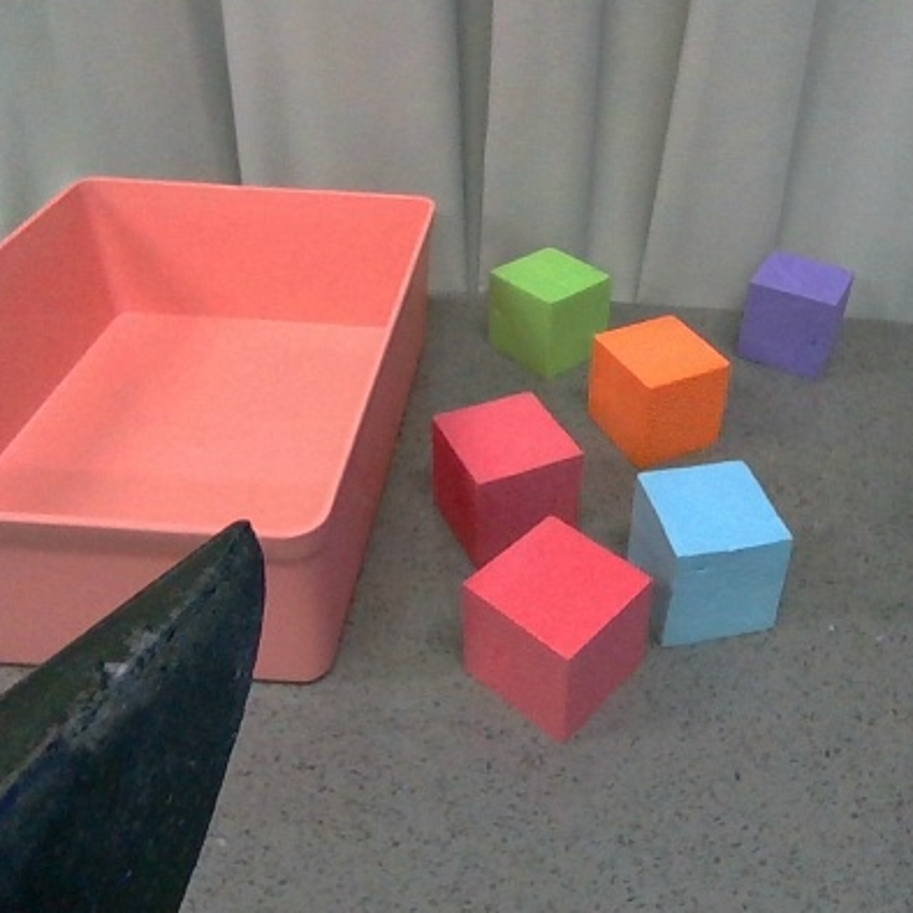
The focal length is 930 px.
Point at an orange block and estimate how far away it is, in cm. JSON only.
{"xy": [659, 381], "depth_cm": 53.1}
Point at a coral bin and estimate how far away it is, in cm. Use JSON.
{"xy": [174, 362], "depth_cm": 61.9}
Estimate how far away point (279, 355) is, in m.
0.63
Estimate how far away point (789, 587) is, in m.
0.48
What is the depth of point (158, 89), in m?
0.66
